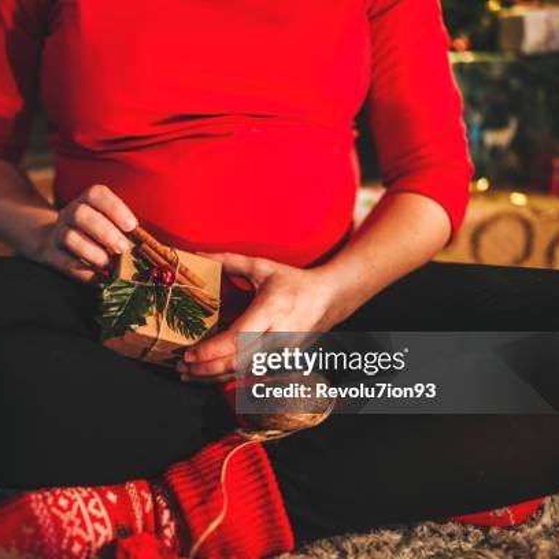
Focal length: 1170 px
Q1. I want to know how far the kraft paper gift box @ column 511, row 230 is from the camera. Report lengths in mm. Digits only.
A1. 1939

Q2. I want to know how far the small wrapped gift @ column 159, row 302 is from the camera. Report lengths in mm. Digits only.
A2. 974

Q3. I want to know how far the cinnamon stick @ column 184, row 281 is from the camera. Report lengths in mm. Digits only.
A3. 984

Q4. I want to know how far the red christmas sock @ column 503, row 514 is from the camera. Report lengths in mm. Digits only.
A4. 1080

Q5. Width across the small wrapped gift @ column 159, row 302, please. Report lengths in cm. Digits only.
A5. 9.4

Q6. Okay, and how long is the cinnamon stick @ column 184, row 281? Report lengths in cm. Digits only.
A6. 8.5

